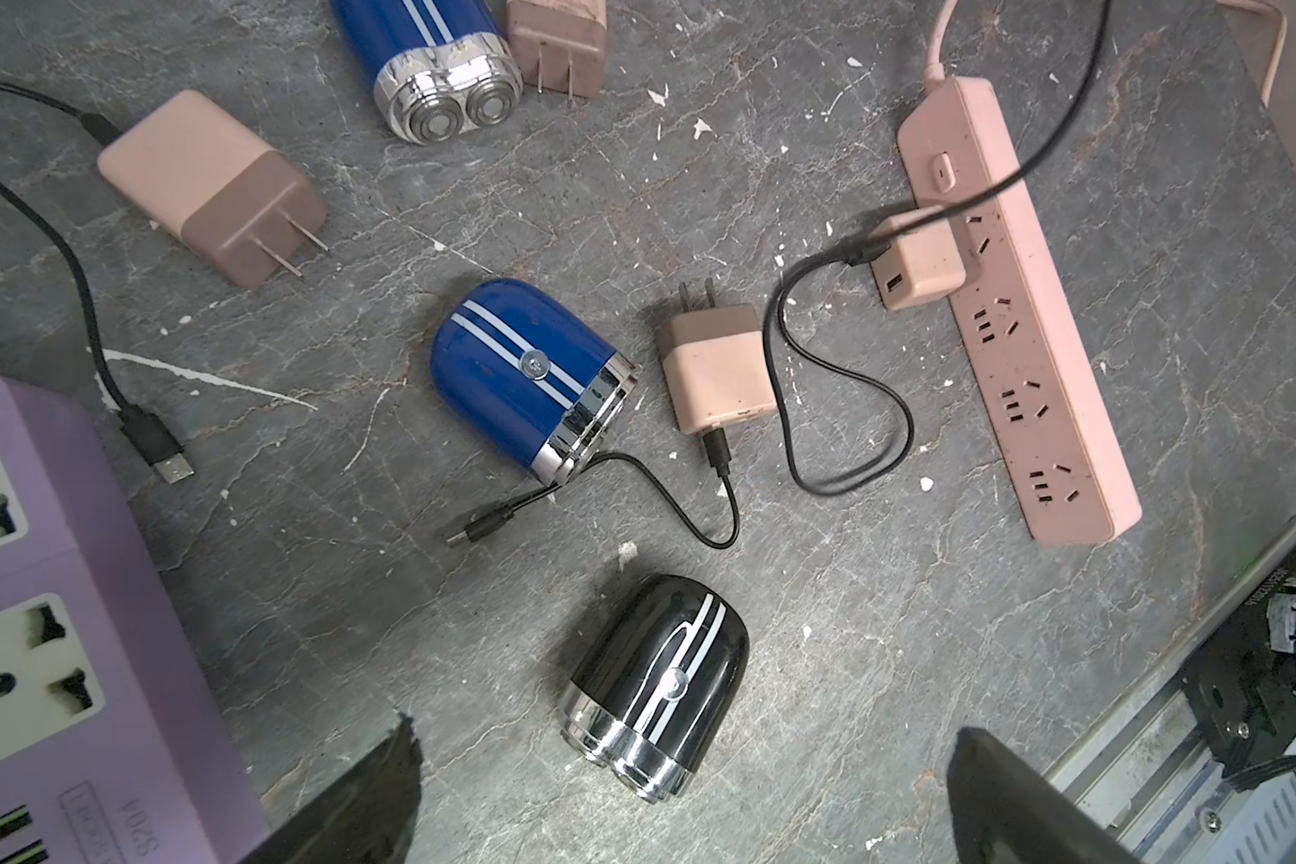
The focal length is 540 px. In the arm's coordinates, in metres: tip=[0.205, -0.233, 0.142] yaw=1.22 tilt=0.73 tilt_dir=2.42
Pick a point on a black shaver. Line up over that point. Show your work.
Black shaver: pixel (652, 688)
Going straight down, the gripper lands at: (596, 678)
Error right in the picture ≈ 0.019 m
Error up in the picture ≈ -0.003 m
Picture right, in the arm's axes = (cos(yaw), sin(yaw)) = (cos(1.22), sin(1.22)) = (0.344, 0.939)
Picture up, in the arm's axes = (-sin(yaw), cos(yaw)) = (-0.939, 0.344)
Move = error right · picture right + error up · picture up = 0.019 · (0.344, 0.939) + (-0.003) · (-0.939, 0.344) = (0.009, 0.017) m
Goal = tip + move = (0.205, -0.233) + (0.009, 0.017) = (0.214, -0.216) m
Length of the move = √(0.009² + 0.017²) = 0.019 m
Lined up before the move (within 0.02 m)? 0.019 < 0.02, so yes
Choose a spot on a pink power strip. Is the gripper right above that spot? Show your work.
Pink power strip: pixel (1012, 314)
Going straight down, the gripper lands at: (596, 678)
Error right in the picture ≈ 0.204 m
Error up in the picture ≈ 0.153 m
Picture right, in the arm's axes = (cos(yaw), sin(yaw)) = (cos(1.22), sin(1.22)) = (0.344, 0.939)
Picture up, in the arm's axes = (-sin(yaw), cos(yaw)) = (-0.939, 0.344)
Move = error right · picture right + error up · picture up = 0.204 · (0.344, 0.939) + 0.153 · (-0.939, 0.344) = (-0.073, 0.244) m
Goal = tip + move = (0.205, -0.233) + (-0.073, 0.244) = (0.132, 0.011) m
Length of the move = √((-0.073)² + 0.244²) = 0.255 m
Lined up (within 0.02 m)? 0.255 ≥ 0.02, so no
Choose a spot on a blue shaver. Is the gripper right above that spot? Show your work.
Blue shaver: pixel (534, 378)
Going straight down, the gripper lands at: (596, 678)
Error right in the picture ≈ -0.026 m
Error up in the picture ≈ 0.098 m
Picture right, in the arm's axes = (cos(yaw), sin(yaw)) = (cos(1.22), sin(1.22)) = (0.344, 0.939)
Picture up, in the arm's axes = (-sin(yaw), cos(yaw)) = (-0.939, 0.344)
Move = error right · picture right + error up · picture up = -0.026 · (0.344, 0.939) + 0.098 · (-0.939, 0.344) = (-0.101, 0.009) m
Goal = tip + move = (0.205, -0.233) + (-0.101, 0.009) = (0.104, -0.224) m
Length of the move = √((-0.101)² + 0.009²) = 0.101 m
Lined up (within 0.02 m)? 0.101 ≥ 0.02, so no
